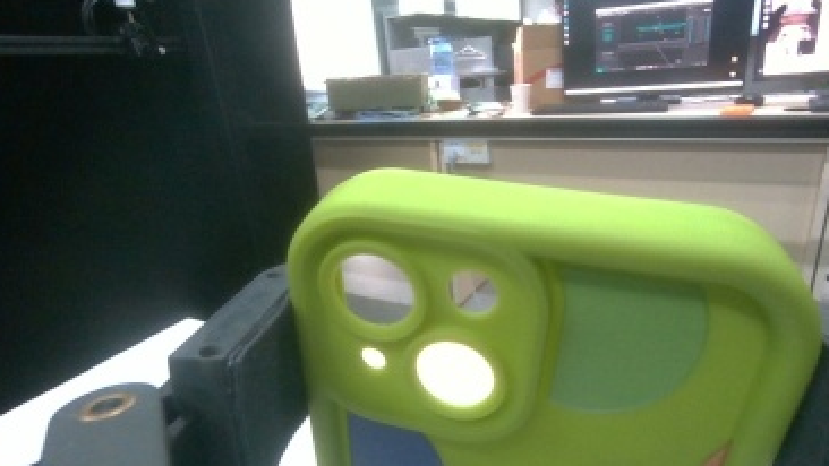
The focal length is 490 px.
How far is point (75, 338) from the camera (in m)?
1.137
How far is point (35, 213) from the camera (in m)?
1.050
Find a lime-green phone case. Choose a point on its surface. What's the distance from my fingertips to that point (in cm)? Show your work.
Where the fingertips would meet: pixel (502, 280), depth ≈ 11.2 cm
Lime-green phone case: pixel (585, 401), depth ≈ 7.6 cm
Ahead = object depth - fingertip depth = 7.6 - 11.2 = -3.6 cm
Right of the fingertips ≈ 1.0 cm
Down from the fingertips ≈ 1.7 cm
Total distance = √(ahead² + right² + down²) = √((-3.6)² + 1.0² + 1.7²) = 4.1 cm
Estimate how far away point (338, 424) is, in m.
0.088
